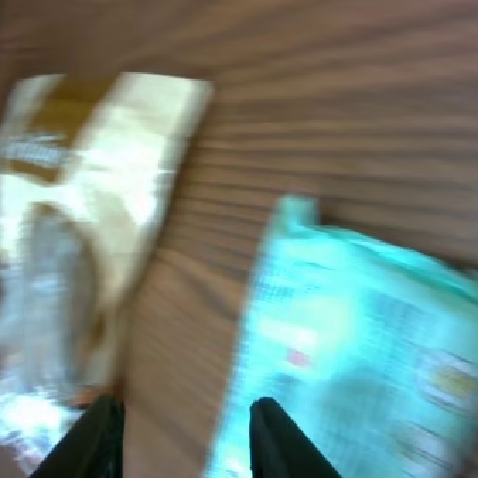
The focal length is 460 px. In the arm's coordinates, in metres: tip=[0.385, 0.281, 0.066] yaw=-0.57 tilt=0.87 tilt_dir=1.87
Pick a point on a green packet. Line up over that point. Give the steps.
Green packet: at (388, 338)
Where the gripper would land: (316, 384)
Gap right in the picture ≈ 0.022 m
Gap up in the picture ≈ 0.015 m
Picture right, in the arm's axes = (cos(yaw), sin(yaw)) = (cos(-0.57), sin(-0.57)) = (0.842, -0.540)
Picture up, in the arm's axes = (-sin(yaw), cos(yaw)) = (0.540, 0.842)
Move = gap right × picture right + gap up × picture up = 0.022 × (0.842, -0.540) + 0.015 × (0.540, 0.842) = (0.027, 0.001) m
Goal = tip + move = (0.385, 0.281) + (0.027, 0.001) = (0.412, 0.282) m
Distance to move = √(0.027² + 0.001²) = 0.027 m
Lined up to begin with (within 0.02 m)? 0.027 ≥ 0.02, so no
